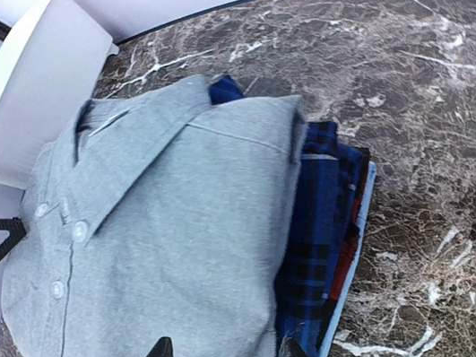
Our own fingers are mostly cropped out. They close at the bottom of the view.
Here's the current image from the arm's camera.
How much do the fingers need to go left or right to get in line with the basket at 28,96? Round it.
left by 27 cm
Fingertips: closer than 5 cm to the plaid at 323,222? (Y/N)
N
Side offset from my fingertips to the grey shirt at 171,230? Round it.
left by 3 cm
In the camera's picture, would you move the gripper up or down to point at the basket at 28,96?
up
